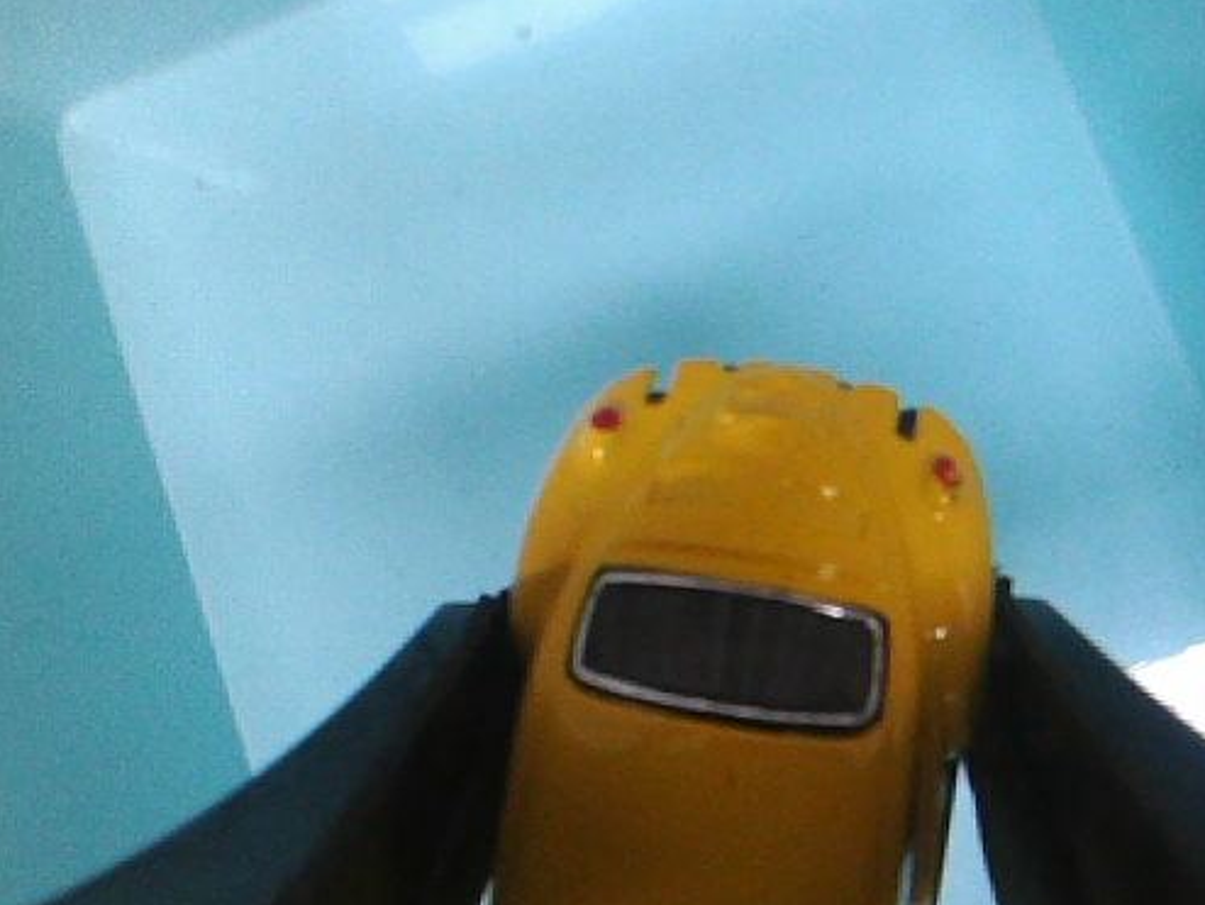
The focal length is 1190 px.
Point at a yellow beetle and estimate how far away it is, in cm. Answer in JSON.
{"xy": [752, 606], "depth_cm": 10.1}
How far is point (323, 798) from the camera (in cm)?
8.1
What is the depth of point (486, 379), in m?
0.271
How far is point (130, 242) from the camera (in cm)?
28.7
